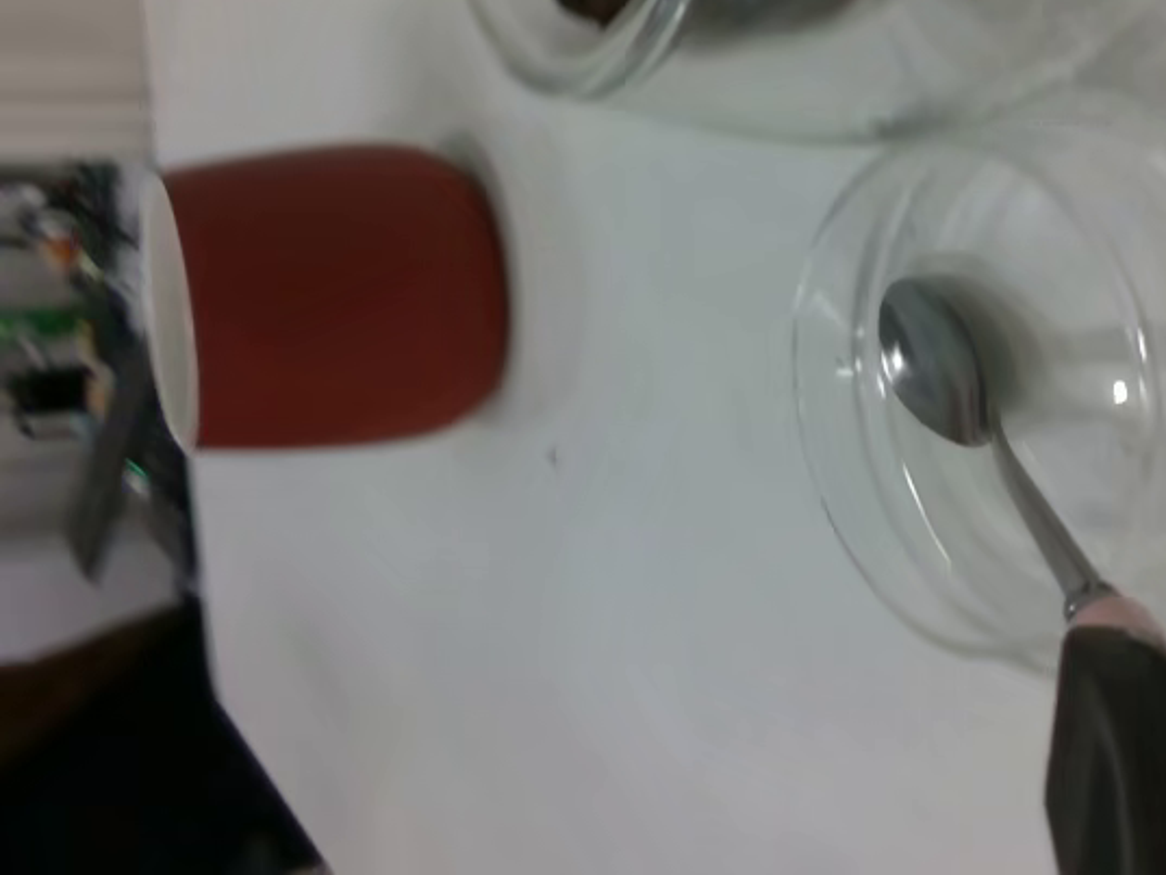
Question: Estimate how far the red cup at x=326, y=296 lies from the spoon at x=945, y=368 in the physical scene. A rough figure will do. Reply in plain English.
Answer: It comes to 21 cm.

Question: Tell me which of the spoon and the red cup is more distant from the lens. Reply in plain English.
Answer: My answer is the red cup.

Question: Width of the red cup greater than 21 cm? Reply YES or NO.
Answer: NO

